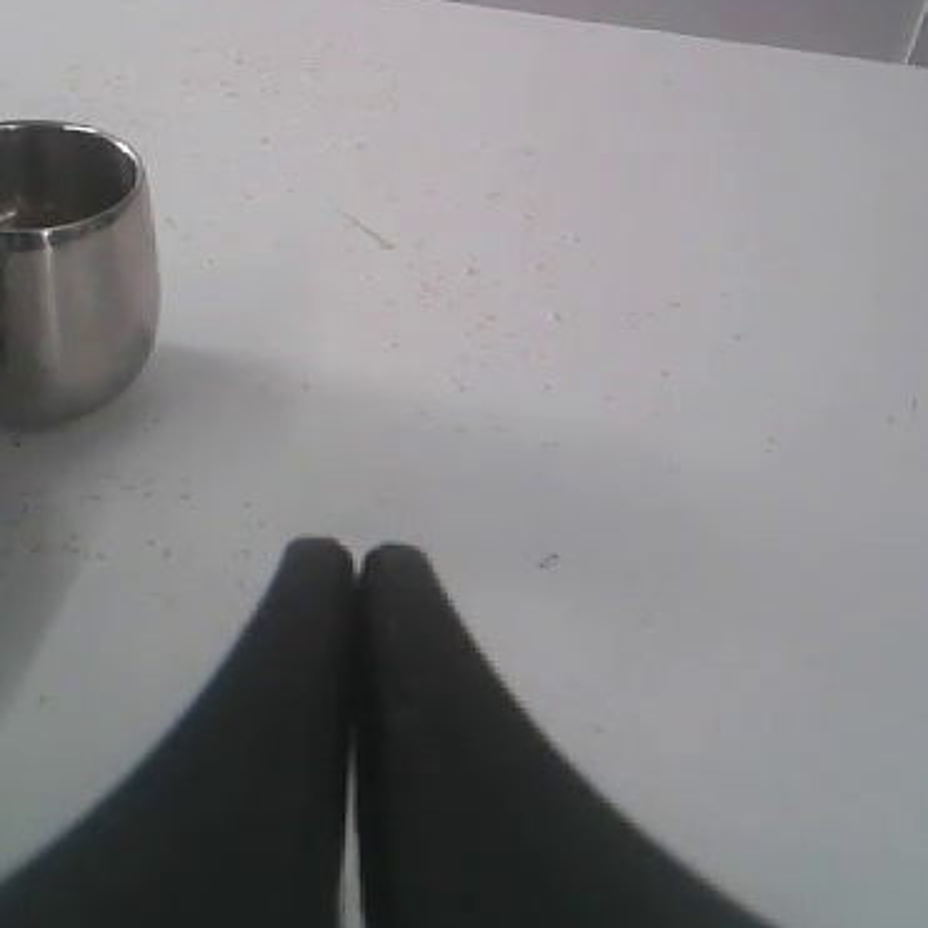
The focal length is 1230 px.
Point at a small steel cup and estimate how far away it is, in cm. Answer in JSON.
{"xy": [28, 251], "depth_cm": 35.4}
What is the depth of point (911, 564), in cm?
38.4
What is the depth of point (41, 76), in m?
0.619
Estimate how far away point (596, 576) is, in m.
0.371
